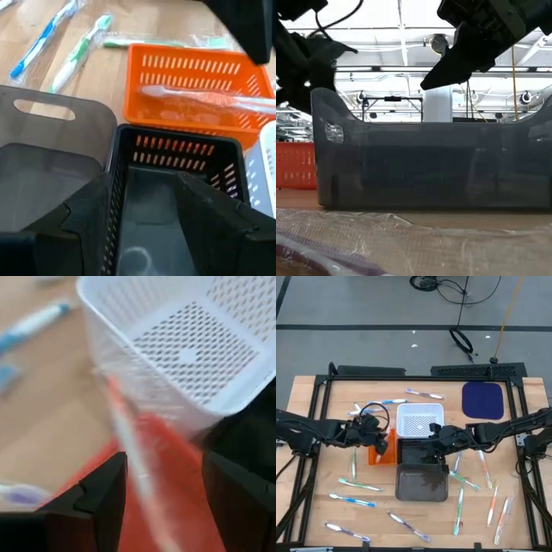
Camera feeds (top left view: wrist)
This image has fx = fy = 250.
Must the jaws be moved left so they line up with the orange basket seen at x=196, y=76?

No.

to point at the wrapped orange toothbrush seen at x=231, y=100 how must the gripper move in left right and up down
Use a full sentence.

Pointing the fingers straight at the wrapped orange toothbrush seen at x=231, y=100 calls for a shift of 0.111 m right and 0.002 m up.

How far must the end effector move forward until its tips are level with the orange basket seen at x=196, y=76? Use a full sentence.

The fingertips would draw even with the orange basket seen at x=196, y=76 after a forward move of 0.219 m.

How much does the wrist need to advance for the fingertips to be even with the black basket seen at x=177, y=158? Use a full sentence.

The approach-axis offset between the TCP and the black basket seen at x=177, y=158 is 0.132 m.

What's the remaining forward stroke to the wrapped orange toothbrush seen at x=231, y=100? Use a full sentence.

Ignoring sideways offset, the wrapped orange toothbrush seen at x=231, y=100 is ahead of the fingertips along the tool axis by 0.165 m.

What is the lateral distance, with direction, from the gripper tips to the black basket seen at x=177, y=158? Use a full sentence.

The left-right offset of the black basket seen at x=177, y=158 with respect to the end effector is 0.050 m right.

